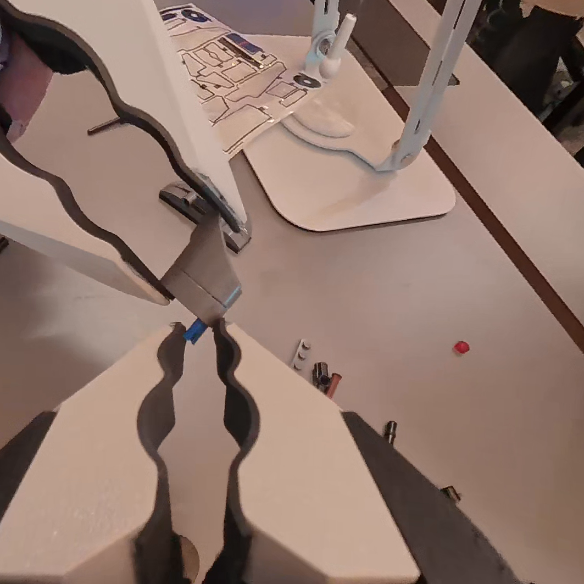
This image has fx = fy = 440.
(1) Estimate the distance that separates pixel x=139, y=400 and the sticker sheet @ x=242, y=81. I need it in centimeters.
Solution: 36.3 centimeters
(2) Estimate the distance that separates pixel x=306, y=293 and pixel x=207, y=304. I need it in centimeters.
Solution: 15.9 centimeters
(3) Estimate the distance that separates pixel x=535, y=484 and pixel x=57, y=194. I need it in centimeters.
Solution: 28.9 centimeters
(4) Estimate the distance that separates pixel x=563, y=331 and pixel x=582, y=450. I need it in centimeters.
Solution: 9.3 centimeters
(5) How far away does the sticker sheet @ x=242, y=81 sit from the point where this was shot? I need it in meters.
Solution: 0.397 meters
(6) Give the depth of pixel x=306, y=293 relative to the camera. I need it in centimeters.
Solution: 29.3 centimeters
